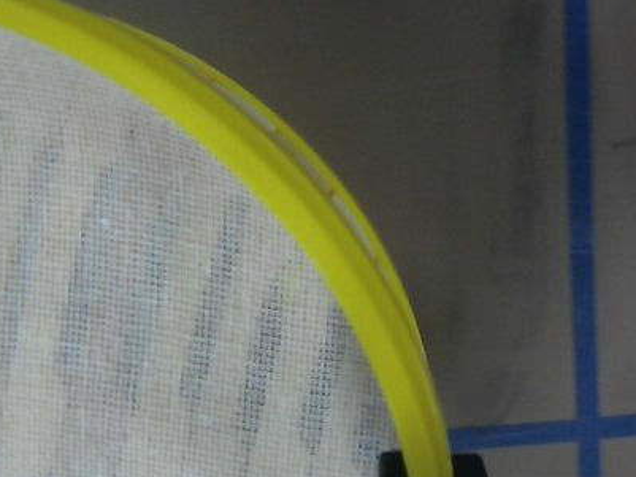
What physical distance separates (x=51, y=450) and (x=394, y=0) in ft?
0.627

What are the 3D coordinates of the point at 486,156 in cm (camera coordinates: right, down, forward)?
(6.5, -3.2, 27.8)

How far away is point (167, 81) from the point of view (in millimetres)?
112

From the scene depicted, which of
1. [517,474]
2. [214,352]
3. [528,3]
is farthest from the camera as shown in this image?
[517,474]

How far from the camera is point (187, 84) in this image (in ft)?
0.370

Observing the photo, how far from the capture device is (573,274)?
0.283 meters

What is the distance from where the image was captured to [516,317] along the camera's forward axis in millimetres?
287

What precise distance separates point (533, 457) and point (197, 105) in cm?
23.8

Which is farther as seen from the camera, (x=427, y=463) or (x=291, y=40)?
(x=291, y=40)

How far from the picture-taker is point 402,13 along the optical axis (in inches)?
10.74

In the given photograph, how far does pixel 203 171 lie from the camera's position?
154mm

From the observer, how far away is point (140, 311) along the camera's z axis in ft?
0.545

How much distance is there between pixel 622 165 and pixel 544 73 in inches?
1.85

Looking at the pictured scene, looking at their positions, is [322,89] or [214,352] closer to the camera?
[214,352]

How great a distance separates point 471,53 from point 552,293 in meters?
0.100

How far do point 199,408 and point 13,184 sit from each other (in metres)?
0.064

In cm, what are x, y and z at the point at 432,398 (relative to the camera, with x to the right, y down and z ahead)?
(2.0, 2.8, 12.7)

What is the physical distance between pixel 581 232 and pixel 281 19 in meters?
0.142

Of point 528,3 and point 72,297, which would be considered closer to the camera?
point 72,297

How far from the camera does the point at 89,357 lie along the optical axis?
6.72 inches

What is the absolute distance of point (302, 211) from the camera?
11.7 centimetres

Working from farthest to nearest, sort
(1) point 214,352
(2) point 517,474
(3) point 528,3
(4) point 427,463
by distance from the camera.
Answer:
(2) point 517,474 > (3) point 528,3 > (1) point 214,352 > (4) point 427,463

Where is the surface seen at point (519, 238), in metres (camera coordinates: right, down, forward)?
(0.079, 0.000, 0.282)
